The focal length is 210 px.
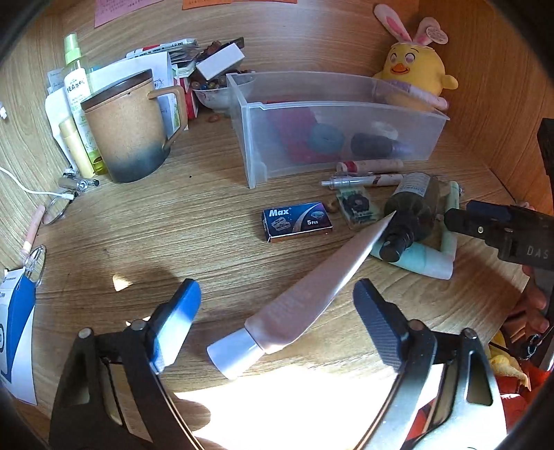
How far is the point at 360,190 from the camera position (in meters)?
0.17

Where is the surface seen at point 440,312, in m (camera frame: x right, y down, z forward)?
(0.118, 0.064, 0.110)

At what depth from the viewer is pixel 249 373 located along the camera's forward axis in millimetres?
96

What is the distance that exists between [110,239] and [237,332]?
0.495ft

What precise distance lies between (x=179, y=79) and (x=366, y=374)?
375 millimetres

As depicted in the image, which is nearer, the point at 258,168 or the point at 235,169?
the point at 258,168

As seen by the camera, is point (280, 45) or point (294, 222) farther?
point (280, 45)

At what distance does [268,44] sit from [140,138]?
1.010 ft

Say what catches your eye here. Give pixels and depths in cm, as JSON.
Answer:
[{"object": "pink tube", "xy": [311, 293], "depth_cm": 10.9}]

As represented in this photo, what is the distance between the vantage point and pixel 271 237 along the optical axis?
0.15 m

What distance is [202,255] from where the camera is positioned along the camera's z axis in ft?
0.48

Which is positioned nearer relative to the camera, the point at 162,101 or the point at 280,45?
the point at 162,101

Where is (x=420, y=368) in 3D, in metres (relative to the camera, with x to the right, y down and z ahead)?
(0.045, 0.045, 0.043)

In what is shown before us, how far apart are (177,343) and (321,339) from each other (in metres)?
0.08

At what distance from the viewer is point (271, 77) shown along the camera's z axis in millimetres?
245

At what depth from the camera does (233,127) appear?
10.83 inches

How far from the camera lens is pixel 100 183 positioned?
0.687 feet

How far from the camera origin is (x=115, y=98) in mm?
128
